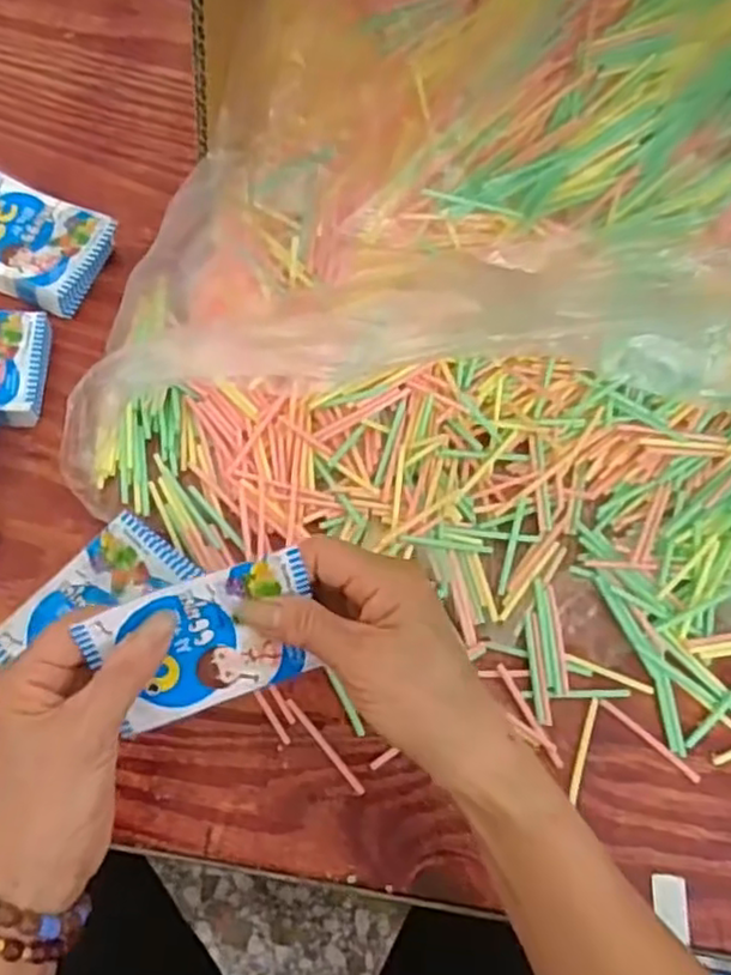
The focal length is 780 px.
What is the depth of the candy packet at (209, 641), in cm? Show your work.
Edges: (84, 662), (311, 577)
True size ≈ 11.0 cm
Size in the image = √((311 − 84)² + (662 − 577)²) = 242 px
Distance = focal length × true size ÷ size in the image = 780 × 11.0 ÷ 242 = 35.5 cm
